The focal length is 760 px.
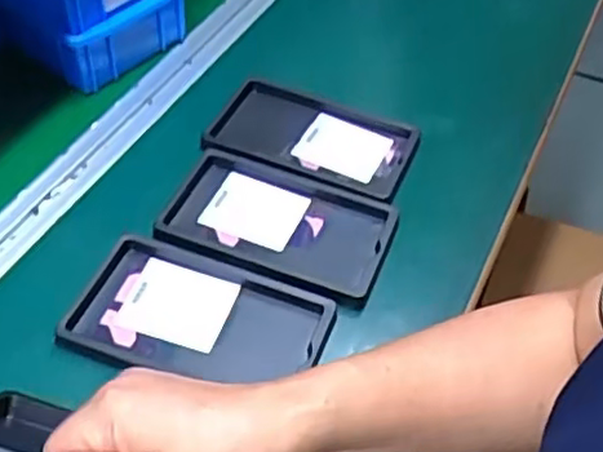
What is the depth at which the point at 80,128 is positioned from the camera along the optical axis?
2.091 ft

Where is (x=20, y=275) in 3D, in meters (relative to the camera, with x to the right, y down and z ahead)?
(-0.196, 0.035, 0.532)

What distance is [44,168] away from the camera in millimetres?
603

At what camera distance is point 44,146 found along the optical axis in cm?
61.7

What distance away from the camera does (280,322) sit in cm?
50.4

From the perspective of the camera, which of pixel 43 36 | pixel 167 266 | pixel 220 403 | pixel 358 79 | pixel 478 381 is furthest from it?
pixel 358 79

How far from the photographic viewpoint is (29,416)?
438 mm

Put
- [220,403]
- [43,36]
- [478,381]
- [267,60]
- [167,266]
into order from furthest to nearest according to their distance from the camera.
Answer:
[267,60], [43,36], [167,266], [478,381], [220,403]

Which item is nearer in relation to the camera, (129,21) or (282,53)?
(129,21)

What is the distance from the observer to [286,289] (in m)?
0.511

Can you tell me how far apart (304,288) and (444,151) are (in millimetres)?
190

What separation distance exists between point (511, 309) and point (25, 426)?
28.5cm

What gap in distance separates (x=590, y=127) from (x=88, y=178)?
1.386 m

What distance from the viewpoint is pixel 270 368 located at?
0.486m

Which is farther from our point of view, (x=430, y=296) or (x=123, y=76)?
(x=123, y=76)

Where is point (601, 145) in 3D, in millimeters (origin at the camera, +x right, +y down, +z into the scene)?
(697, -188, 1736)

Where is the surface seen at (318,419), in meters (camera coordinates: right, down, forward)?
(0.008, 0.091, 0.355)

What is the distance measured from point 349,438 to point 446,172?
0.292m

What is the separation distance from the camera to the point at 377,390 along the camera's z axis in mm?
374

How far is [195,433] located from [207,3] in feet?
2.034

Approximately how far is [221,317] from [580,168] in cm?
144.0

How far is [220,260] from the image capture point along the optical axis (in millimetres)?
524

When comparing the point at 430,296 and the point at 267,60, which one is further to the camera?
the point at 267,60
